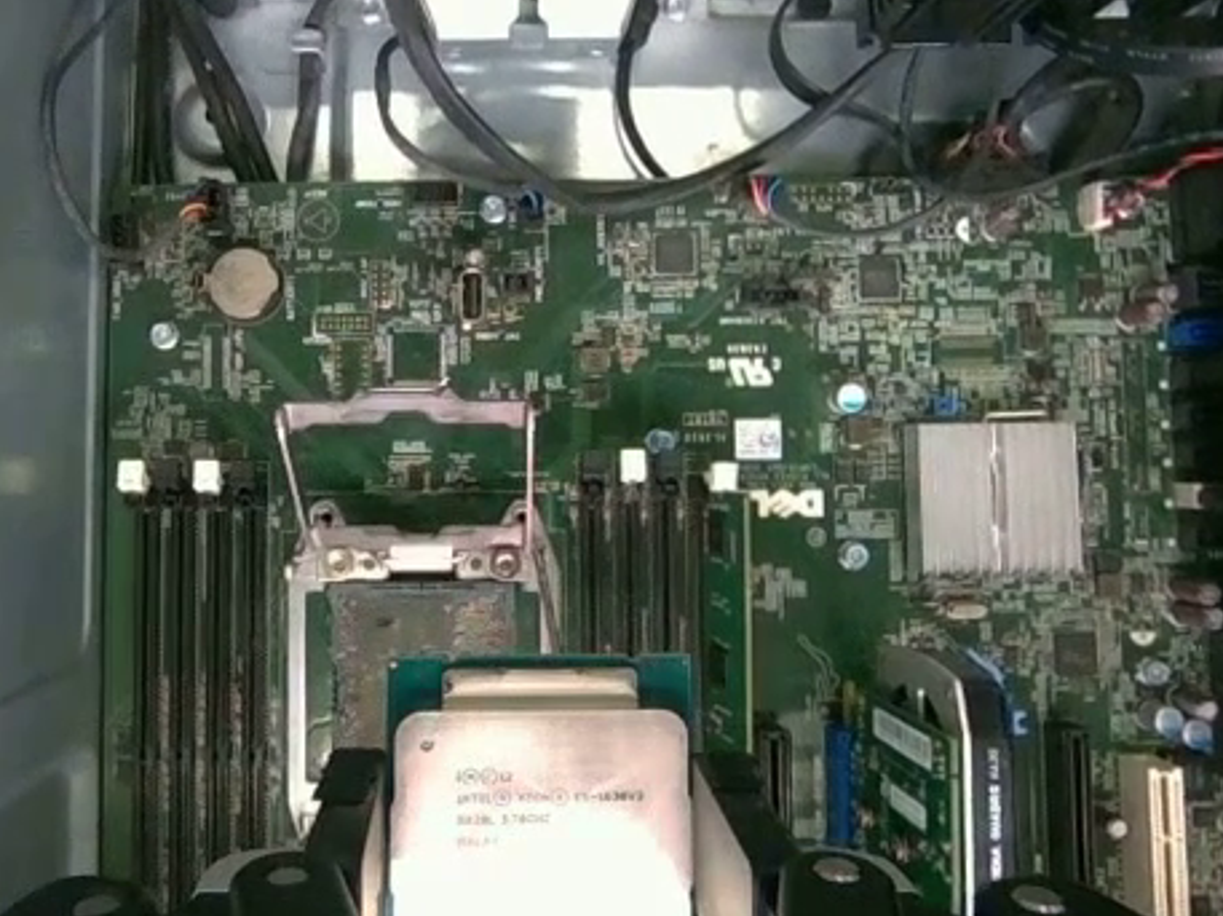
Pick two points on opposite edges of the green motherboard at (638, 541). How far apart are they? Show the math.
True size: about 30.1 cm
Edges: (106, 536), (1176, 547)
Size in the image = sqrt((1176 - 106)^2 + (547 - 536)^2) = 1070 px
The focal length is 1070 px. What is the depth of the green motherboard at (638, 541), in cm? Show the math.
Distance from the camera = focal length * true size / size in the image = 1070 * 30.1 / 1070 = 30.1 cm
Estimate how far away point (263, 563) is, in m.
0.30
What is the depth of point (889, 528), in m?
0.30
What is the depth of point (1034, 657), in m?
0.29
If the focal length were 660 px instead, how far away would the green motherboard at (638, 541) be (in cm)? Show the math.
Distance from the camera = focal length * true size / size in the image = 660 * 30.1 / 1070 = 18.6 cm
